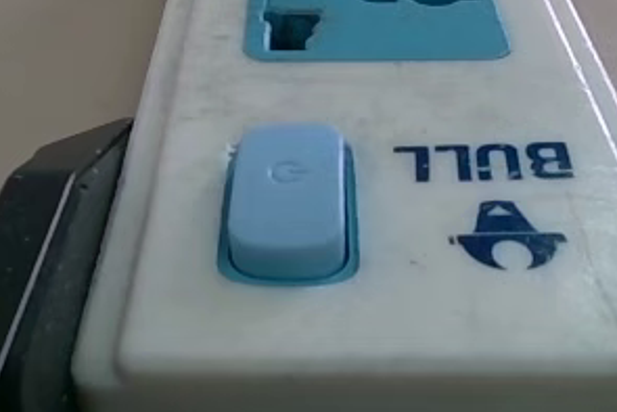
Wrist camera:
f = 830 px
Rotate the picture so its left edge becomes the top. Is the blue switch near x=289, y=229 now below or above the long white power strip near x=406, y=323?
Answer:
above
The gripper is over the blue switch near x=289, y=229 and must go to the long white power strip near x=406, y=323. Which way across the image should it move, right or left?
Answer:
right
